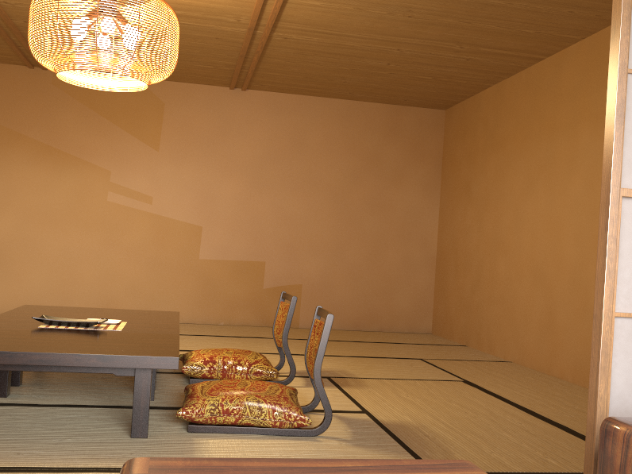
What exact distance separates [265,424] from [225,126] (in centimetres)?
487

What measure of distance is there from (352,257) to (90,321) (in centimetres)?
441

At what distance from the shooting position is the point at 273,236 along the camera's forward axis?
24.6 feet

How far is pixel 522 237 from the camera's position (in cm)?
590

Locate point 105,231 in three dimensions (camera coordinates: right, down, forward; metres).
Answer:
(-2.15, -0.06, 7.18)

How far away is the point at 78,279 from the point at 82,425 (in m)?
4.36

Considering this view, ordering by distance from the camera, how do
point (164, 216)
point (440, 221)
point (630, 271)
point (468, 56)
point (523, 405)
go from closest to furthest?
point (630, 271)
point (523, 405)
point (468, 56)
point (164, 216)
point (440, 221)

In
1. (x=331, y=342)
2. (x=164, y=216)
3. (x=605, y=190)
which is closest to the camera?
(x=605, y=190)

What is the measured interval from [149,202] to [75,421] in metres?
4.39

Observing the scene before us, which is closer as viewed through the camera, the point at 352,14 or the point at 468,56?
the point at 352,14

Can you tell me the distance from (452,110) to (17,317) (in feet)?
17.3

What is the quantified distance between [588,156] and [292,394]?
116 inches

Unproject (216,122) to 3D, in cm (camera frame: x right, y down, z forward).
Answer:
(-105, -120, 741)

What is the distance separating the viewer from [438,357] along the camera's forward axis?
5911mm

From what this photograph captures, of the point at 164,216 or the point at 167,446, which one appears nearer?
the point at 167,446

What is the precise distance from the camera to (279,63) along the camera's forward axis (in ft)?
21.0

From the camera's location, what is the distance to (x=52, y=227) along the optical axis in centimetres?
709

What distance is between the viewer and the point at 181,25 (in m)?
5.47

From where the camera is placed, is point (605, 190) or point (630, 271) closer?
point (605, 190)

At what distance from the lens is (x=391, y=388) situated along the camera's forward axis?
4352 mm

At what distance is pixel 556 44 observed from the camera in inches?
211

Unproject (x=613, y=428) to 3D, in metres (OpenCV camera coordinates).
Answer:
(0.55, 0.36, 1.31)

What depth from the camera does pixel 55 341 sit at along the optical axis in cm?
305
